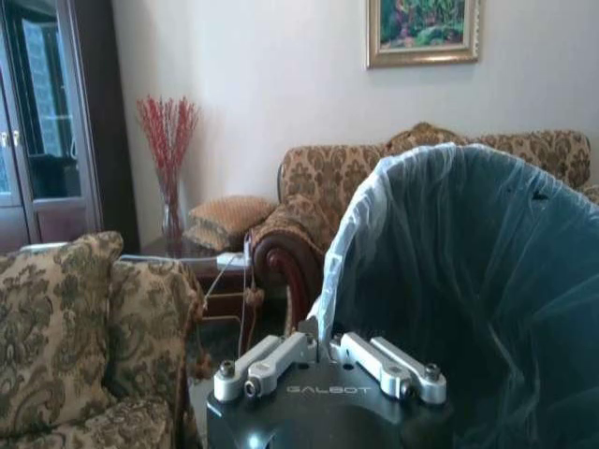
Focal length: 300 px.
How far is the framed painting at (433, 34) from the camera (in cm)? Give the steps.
Real size ≈ 80.6 cm
Opposite edges: (368, 34), (478, 34)
Size in pixels = 478 − 368 = 110 px
Distance from the camera = focal length × real size ÷ size in pixels = 300 × 80.6 ÷ 110 = 219.8 cm
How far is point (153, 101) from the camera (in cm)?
205.0
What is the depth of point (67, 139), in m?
1.95
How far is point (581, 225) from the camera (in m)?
0.23
